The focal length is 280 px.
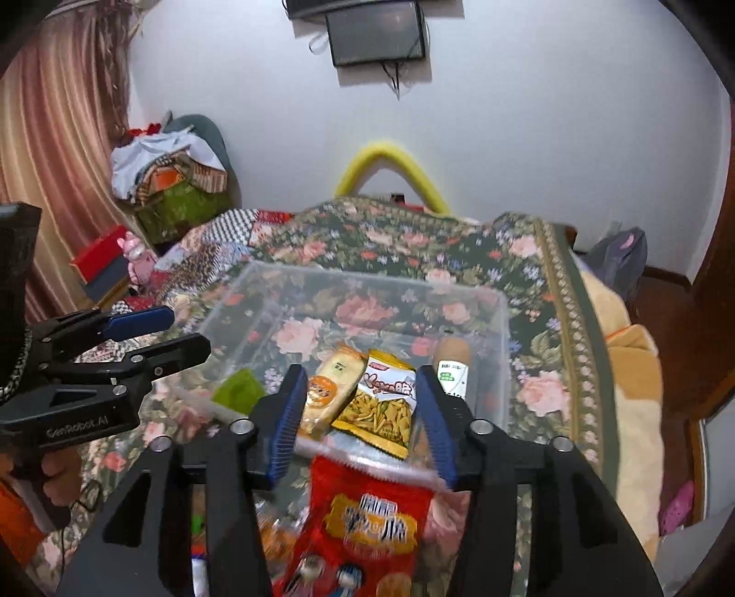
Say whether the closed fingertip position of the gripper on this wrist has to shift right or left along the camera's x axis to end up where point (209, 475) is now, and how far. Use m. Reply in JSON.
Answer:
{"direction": "left", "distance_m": 0.038}

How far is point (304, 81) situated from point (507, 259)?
1251 millimetres

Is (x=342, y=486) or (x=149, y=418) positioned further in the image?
(x=149, y=418)

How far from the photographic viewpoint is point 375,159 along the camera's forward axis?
122.3cm

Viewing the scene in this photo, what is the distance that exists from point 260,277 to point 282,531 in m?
0.243

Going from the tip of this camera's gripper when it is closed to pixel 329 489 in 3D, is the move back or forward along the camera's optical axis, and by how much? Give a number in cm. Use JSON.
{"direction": "forward", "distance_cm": 1.9}

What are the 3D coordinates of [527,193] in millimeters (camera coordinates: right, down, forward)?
(798, -531, 1103)

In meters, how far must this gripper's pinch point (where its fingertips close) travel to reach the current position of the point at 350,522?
0.095

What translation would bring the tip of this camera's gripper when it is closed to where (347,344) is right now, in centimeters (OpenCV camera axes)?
(-1.3, 0.4, 16.0)

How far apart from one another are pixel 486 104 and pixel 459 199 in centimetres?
49.9

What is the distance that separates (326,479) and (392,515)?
50mm

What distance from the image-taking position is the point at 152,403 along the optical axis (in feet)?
0.848

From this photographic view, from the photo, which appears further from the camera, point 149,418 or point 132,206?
point 132,206

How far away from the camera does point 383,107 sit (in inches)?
40.75

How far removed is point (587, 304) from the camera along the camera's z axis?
0.933ft

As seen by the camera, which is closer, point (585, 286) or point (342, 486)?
point (342, 486)

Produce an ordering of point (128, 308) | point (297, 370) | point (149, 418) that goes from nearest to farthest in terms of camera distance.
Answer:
1. point (297, 370)
2. point (149, 418)
3. point (128, 308)

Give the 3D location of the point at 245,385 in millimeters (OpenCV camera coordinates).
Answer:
(-97, 68, 220)

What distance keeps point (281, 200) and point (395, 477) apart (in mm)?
1595

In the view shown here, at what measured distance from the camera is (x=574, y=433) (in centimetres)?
17.7

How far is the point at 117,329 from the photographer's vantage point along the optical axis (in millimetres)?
140

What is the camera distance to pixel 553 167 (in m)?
0.965

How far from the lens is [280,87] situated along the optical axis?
1.047 m

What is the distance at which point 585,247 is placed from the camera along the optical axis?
1159mm

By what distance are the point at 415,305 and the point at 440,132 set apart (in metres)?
1.140

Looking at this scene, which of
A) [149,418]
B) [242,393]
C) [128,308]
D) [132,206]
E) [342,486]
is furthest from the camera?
[132,206]

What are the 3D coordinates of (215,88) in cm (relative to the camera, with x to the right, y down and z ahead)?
(-79.6, -119.5, 107.5)
